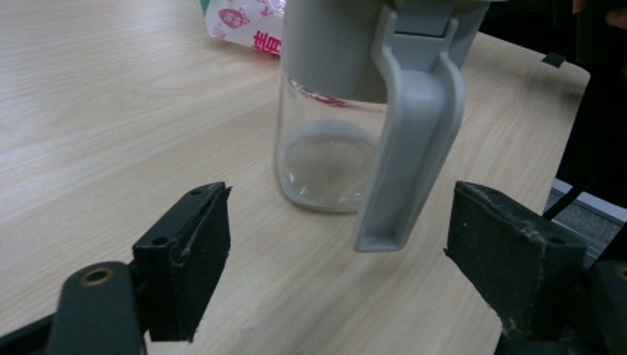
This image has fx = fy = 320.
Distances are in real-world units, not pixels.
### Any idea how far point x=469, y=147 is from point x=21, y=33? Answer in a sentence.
That's roughly 36.8 centimetres.

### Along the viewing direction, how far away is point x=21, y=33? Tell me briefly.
Approximately 26.0 centimetres.

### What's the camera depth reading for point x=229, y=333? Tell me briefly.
Roughly 11.9 centimetres from the viewpoint.

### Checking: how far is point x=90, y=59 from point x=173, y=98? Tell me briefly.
About 8.5 centimetres.

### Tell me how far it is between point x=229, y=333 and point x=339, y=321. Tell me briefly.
Best guess: 4.2 centimetres.

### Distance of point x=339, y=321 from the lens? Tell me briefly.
12.8 centimetres.

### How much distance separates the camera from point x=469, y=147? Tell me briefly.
24.0 centimetres, roughly.

